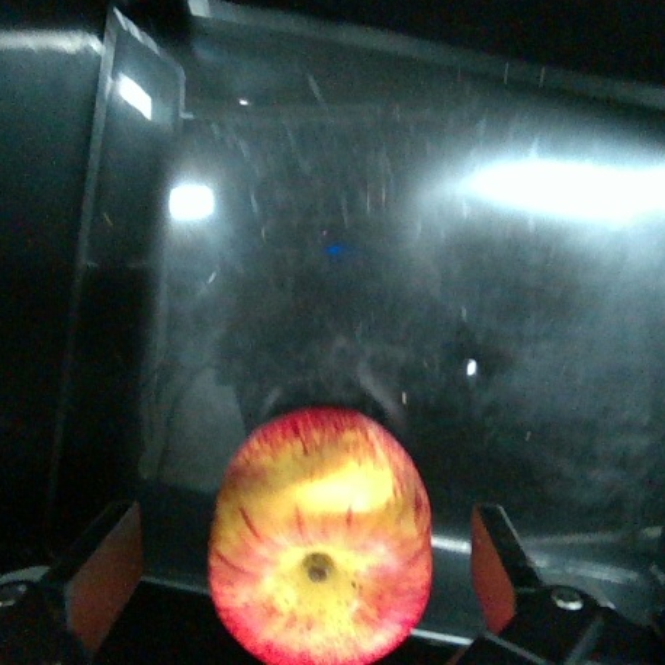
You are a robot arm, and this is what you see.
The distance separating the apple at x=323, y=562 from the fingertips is 16 millimetres.
